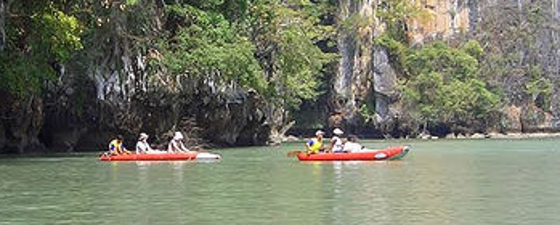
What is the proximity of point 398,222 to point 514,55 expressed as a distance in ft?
201

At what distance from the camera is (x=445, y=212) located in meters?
15.5

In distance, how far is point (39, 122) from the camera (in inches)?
1490

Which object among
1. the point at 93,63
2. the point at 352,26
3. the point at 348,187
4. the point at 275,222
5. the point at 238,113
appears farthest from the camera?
the point at 352,26

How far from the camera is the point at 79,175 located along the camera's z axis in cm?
2391

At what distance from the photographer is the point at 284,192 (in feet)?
63.2

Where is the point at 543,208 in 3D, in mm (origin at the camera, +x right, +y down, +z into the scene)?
(3322, 1205, 16240)

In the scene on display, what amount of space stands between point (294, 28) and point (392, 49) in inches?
860

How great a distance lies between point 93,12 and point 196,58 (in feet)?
17.7

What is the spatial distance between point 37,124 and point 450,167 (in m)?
15.3

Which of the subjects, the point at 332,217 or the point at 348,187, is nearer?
the point at 332,217

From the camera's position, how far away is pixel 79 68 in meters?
35.2

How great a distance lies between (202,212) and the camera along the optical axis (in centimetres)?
1552

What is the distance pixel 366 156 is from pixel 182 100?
12.6m

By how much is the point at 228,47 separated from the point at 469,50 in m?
34.2

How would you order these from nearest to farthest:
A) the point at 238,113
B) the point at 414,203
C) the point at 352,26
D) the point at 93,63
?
1. the point at 414,203
2. the point at 93,63
3. the point at 238,113
4. the point at 352,26

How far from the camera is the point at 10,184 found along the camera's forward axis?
829 inches

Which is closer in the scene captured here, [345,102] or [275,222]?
[275,222]

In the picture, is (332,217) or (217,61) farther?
(217,61)

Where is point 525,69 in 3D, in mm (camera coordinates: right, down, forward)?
(14229, -2486, 74201)

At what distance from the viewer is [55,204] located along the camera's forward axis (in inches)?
659

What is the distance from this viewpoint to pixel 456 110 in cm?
6692

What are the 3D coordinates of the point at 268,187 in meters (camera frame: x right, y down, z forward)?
(-0.18, 1.21, 20.47)
